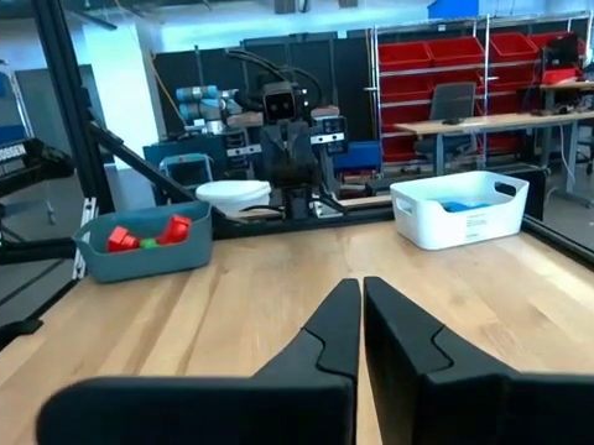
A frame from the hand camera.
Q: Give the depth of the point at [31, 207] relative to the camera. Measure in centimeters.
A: ~369.6 centimeters
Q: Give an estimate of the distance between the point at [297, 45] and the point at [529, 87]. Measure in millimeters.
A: ~2302 millimeters
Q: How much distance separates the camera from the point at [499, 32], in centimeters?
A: ~380.4 centimeters
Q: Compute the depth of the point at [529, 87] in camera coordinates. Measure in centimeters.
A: ~359.2 centimeters
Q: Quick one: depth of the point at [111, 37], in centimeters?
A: ~452.0 centimeters
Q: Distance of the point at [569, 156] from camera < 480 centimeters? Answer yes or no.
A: yes
